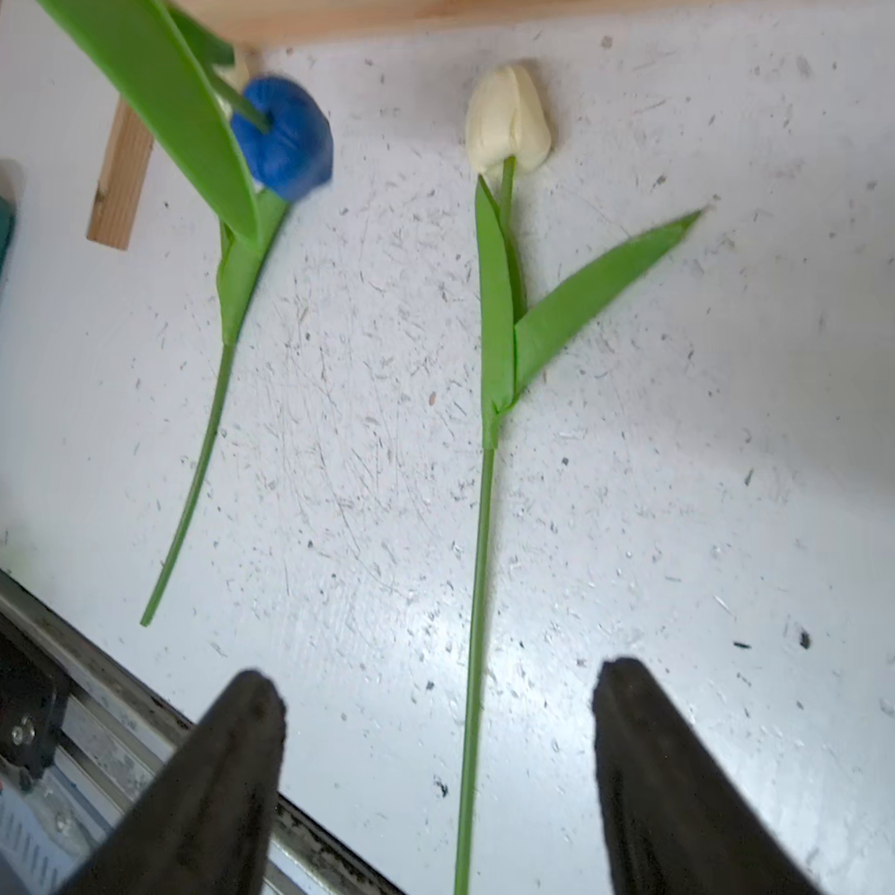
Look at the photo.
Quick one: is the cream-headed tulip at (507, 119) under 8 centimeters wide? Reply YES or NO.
YES.
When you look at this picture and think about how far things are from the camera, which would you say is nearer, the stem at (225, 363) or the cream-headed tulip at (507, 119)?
Closer: the cream-headed tulip
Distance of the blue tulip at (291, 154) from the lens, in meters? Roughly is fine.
I'd say 0.20 meters.
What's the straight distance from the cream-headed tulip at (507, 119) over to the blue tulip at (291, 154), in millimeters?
Best guess: 97 millimeters.
